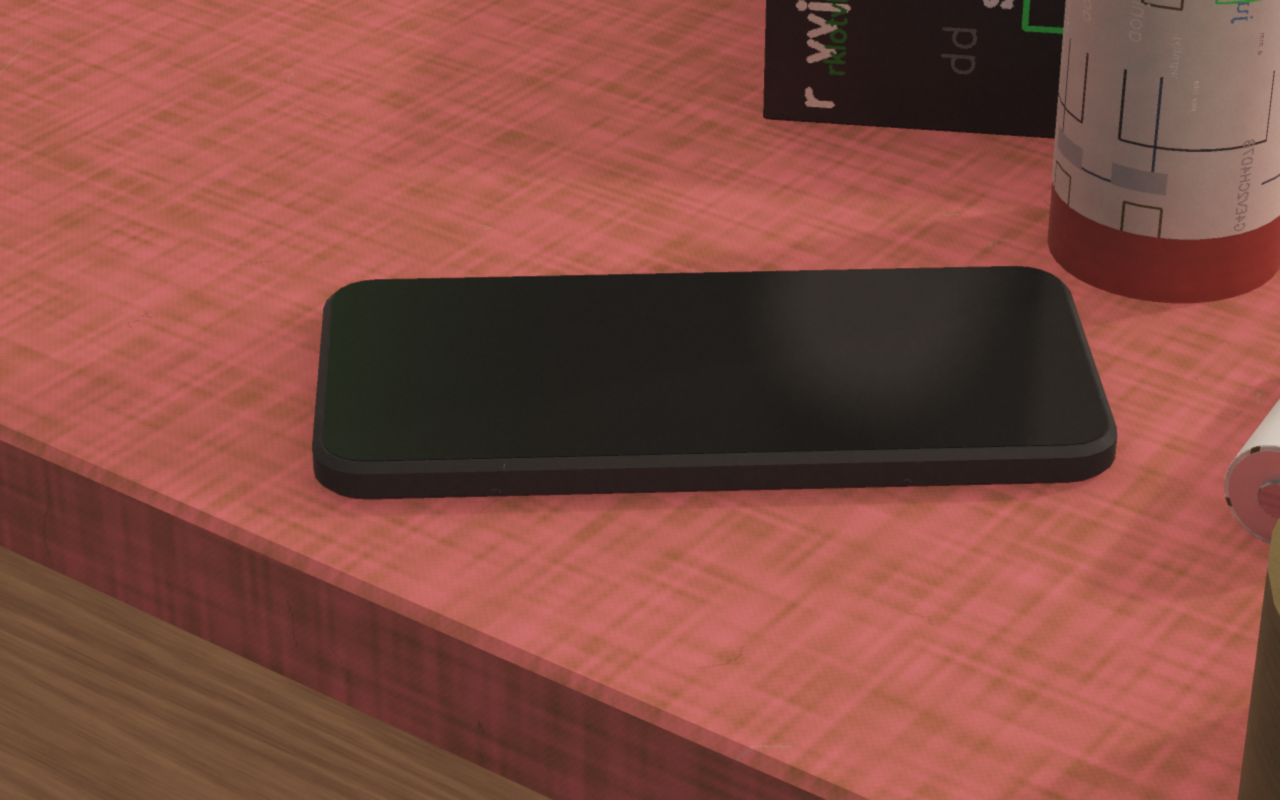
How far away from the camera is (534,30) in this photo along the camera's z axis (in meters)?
0.755

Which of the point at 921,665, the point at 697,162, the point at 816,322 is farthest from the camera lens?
the point at 697,162

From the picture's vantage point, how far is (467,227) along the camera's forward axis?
0.668 metres

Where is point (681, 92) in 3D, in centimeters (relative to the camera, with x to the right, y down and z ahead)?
(1.0, -7.2, 72.6)

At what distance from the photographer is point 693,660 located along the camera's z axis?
533 millimetres

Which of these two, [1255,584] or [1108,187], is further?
[1108,187]

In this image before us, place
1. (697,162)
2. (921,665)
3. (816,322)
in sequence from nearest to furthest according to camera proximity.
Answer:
(921,665) < (816,322) < (697,162)

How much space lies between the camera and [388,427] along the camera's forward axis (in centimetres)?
58.2

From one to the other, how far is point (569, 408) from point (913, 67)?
6.12 inches

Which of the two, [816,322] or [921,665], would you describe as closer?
[921,665]

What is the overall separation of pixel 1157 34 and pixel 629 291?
11.6cm

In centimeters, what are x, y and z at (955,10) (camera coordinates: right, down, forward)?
(7.0, -8.7, 69.2)

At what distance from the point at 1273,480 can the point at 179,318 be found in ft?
0.734

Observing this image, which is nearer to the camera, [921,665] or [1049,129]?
[921,665]

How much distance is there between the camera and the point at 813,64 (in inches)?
27.70

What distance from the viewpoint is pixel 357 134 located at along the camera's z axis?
2.318ft

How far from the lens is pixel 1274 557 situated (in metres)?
0.474

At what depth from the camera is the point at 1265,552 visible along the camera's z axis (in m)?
0.561

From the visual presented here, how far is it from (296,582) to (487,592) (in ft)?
0.121

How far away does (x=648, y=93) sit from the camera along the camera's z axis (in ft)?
2.379

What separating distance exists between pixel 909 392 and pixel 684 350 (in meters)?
0.046

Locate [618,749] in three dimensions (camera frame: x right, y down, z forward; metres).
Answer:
(-0.004, 0.059, 0.528)

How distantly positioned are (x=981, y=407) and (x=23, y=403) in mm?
186
